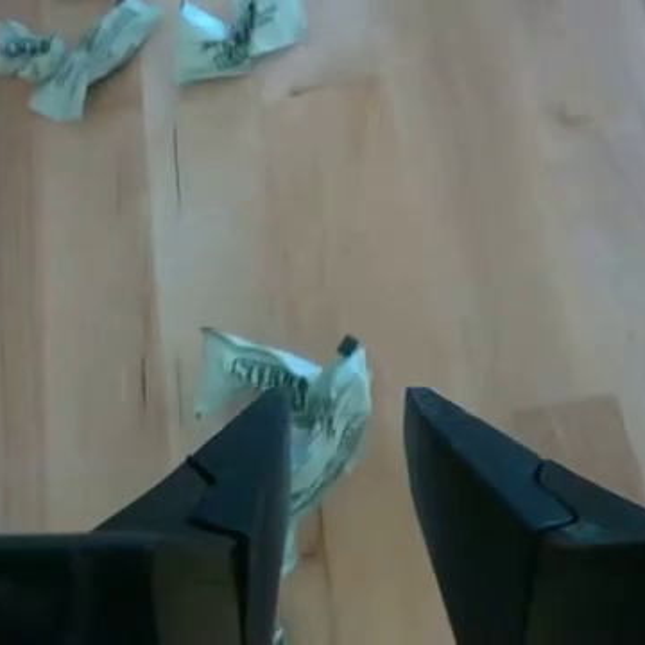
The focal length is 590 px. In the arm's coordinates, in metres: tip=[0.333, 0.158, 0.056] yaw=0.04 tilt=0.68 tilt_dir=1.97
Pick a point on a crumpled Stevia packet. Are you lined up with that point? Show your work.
Crumpled Stevia packet: at (334, 421)
Going straight down, the gripper lands at: (404, 440)
Offset right in the picture ≈ -0.018 m
Offset up in the picture ≈ 0.005 m
Picture right, in the arm's axes = (cos(yaw), sin(yaw)) = (cos(0.04), sin(0.04)) = (0.999, 0.040)
Picture up, in the arm's axes = (-sin(yaw), cos(yaw)) = (-0.040, 0.999)
Move = offset right × picture right + offset up × picture up = -0.018 × (0.999, 0.040) + 0.005 × (-0.040, 0.999) = (-0.018, 0.004) m
Goal = tip + move = (0.333, 0.158) + (-0.018, 0.004) = (0.315, 0.162) m
Length of the move = √((-0.018)² + 0.004²) = 0.018 m
Lined up (within 0.02 m)? 0.018 < 0.02, so yes
